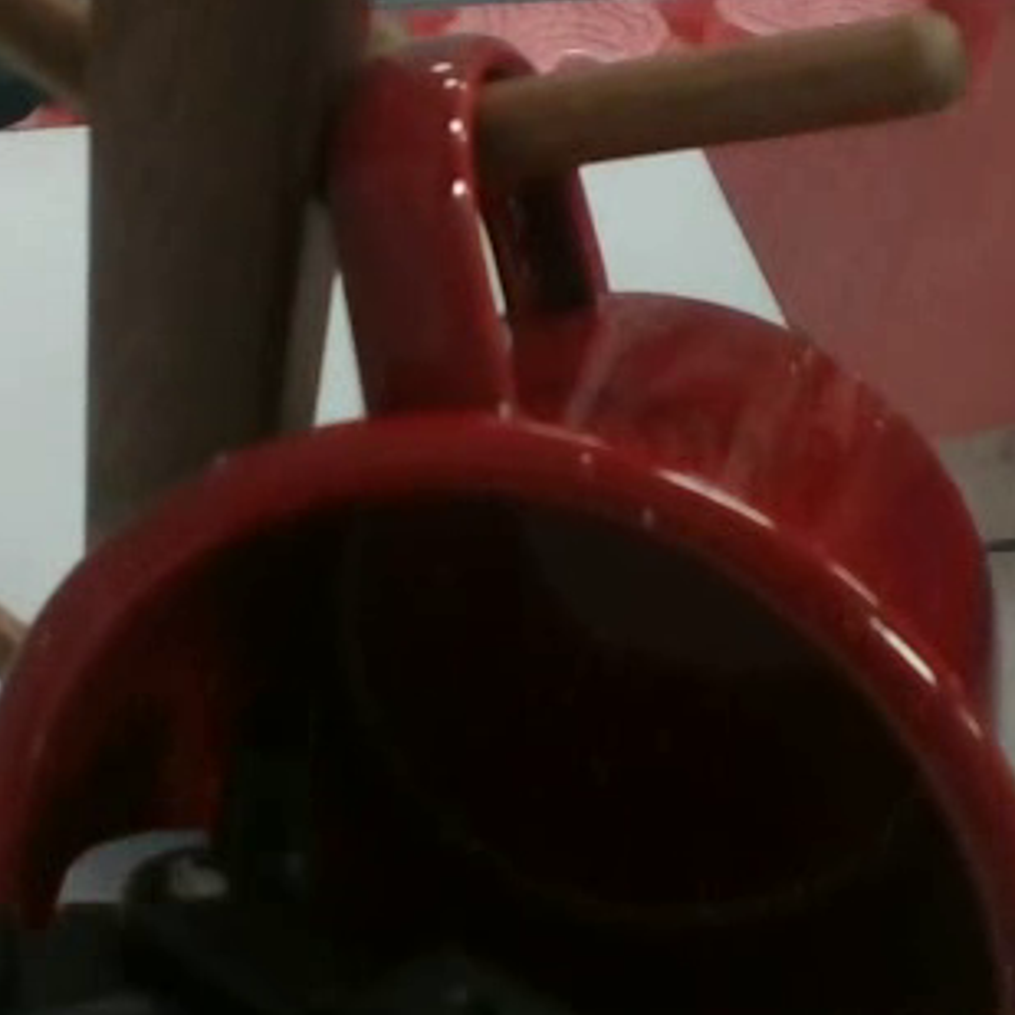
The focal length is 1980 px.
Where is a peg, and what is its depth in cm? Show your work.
Pixel: (727, 90)
Endpoints: (481, 135), (964, 55)
Apparent size = sqrt((964 - 481)**2 + (135 - 55)**2) = 490 px
True size ~ 4.4 cm
Depth = focal length * true size / apparent size = 1980 * 4.4 / 490 = 17.8 cm
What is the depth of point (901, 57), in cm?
17.2
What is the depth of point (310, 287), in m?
0.211
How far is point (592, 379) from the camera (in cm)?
18.7
